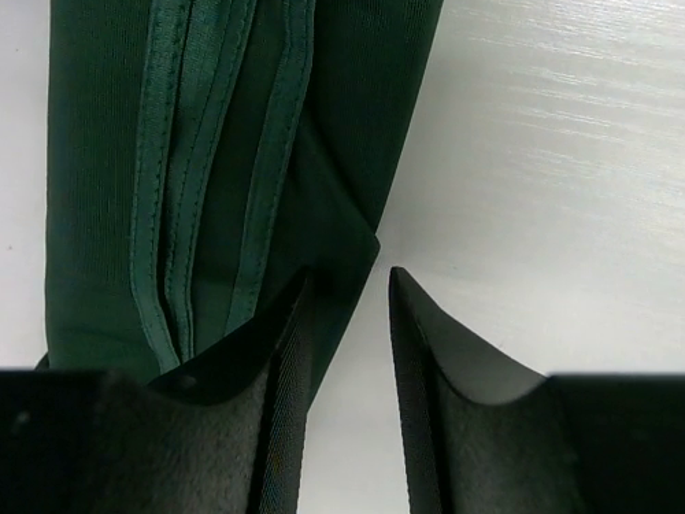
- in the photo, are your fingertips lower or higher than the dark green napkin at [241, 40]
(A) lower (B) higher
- A
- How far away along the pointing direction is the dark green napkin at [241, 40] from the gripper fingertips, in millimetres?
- 27 millimetres
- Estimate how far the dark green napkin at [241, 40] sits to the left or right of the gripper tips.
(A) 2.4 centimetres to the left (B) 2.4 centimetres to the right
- A
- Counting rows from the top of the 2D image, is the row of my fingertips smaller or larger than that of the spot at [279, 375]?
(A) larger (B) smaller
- B
